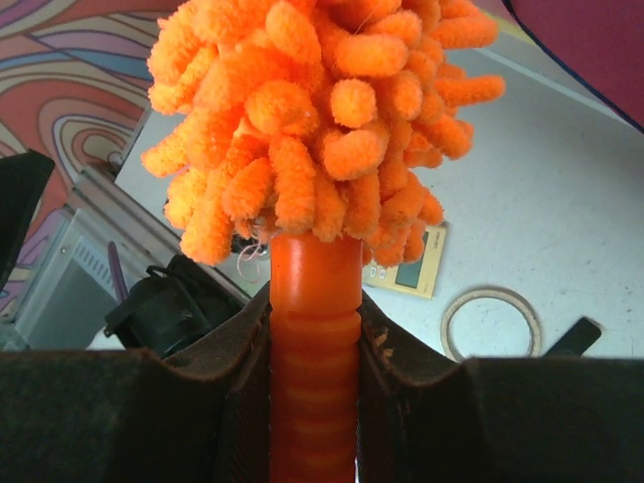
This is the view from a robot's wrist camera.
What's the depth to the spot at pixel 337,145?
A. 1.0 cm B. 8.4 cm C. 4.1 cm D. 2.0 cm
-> B. 8.4 cm
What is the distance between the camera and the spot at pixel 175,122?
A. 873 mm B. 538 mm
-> B. 538 mm
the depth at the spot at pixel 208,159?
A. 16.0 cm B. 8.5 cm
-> B. 8.5 cm
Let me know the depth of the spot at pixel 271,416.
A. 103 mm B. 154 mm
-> A. 103 mm
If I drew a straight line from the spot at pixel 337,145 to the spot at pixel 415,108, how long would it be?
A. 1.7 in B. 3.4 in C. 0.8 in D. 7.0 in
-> C. 0.8 in
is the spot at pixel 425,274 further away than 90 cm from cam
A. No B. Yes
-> A. No
